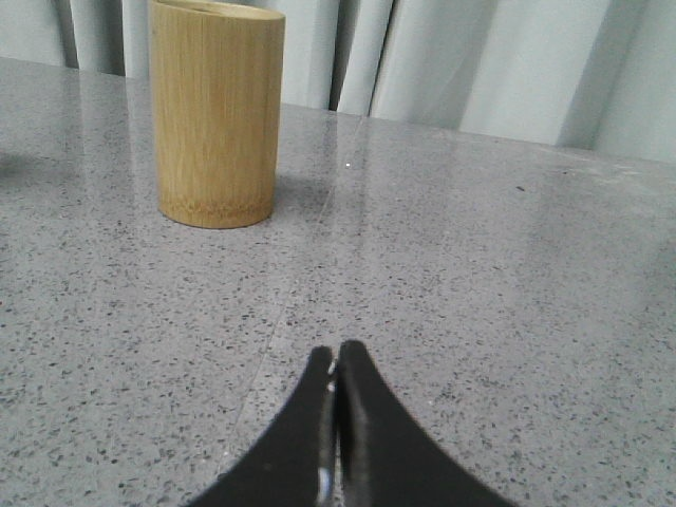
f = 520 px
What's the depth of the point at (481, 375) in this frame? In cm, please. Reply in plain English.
Seen from the camera, the point at (481, 375) lies at a depth of 23.4cm.
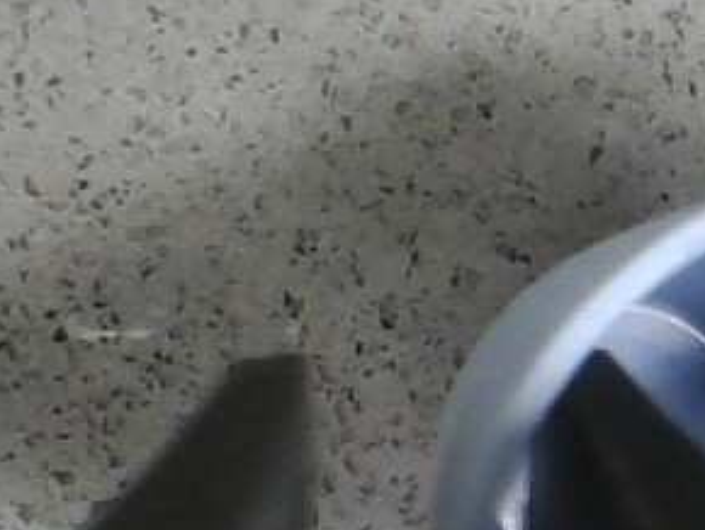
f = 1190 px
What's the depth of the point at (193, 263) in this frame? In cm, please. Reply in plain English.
Seen from the camera, the point at (193, 263) lies at a depth of 19.1cm.
